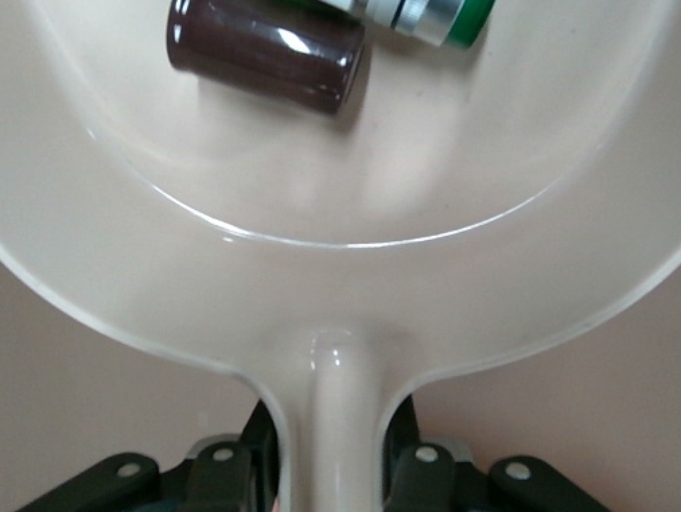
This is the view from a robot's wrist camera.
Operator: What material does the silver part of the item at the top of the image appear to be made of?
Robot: Shiny metal or metallic-looking plastic
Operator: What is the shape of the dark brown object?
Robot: The dark brown object is cylindrical.
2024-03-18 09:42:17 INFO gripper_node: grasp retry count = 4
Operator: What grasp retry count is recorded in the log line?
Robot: 4 retries
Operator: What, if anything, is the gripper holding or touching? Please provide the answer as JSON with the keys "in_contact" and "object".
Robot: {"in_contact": true, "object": "handle of a white pan-like object"}
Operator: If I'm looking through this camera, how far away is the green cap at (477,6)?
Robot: 158 mm.
